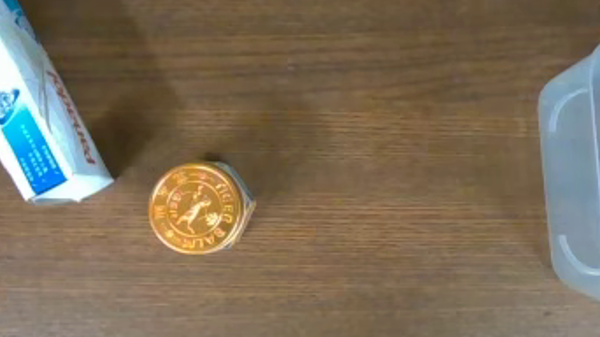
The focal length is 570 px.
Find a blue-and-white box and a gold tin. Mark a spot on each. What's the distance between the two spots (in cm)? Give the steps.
Blue-and-white box: at (2, 69), depth ≈ 24.1 cm
Gold tin: at (200, 206), depth ≈ 23.7 cm
Difference in the image plane ≈ 10.4 cm
Depth difference = 24.1 - 23.7 = 0.4 cm
Total distance = √(difference in the image plane² + depth difference²) = √(10.4² + 0.4²) = 10.4 cm
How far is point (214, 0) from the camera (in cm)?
29.7
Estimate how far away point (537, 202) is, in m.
0.301
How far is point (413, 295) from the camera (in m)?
0.295
